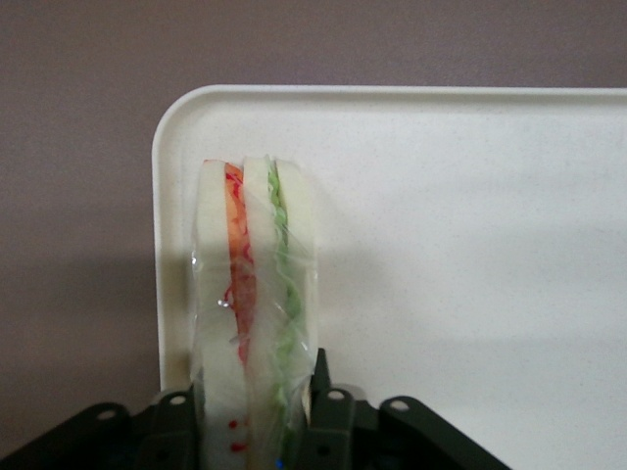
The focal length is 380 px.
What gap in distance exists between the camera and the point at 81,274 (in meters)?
0.20

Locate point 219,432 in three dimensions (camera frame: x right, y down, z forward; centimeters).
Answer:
(-3.1, 6.3, 12.3)

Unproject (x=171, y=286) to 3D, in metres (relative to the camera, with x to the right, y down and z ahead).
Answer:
(-0.075, 0.024, 0.198)

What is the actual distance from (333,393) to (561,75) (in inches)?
7.35

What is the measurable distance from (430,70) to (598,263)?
5.13 inches

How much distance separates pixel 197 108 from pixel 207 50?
0.099ft

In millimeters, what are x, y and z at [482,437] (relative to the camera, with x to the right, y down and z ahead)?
(90, 106, 203)

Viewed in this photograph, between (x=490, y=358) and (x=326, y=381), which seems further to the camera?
(x=490, y=358)

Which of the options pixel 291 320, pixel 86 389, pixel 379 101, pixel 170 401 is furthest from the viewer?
pixel 86 389

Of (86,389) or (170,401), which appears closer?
(170,401)

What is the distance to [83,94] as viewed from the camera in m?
0.20

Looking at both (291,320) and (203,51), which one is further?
(203,51)

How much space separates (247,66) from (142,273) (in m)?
0.12

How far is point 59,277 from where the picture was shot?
20.5 cm

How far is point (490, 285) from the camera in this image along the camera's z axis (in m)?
0.20

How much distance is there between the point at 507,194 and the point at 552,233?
1.20 inches

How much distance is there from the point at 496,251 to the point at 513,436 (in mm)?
101

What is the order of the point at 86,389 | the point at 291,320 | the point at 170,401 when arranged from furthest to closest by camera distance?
the point at 86,389, the point at 291,320, the point at 170,401

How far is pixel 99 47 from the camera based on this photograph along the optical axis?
0.629ft

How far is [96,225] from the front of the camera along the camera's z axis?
0.661 feet

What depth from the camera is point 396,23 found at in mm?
187

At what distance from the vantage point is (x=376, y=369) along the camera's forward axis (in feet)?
0.66

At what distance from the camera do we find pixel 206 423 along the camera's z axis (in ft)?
0.39
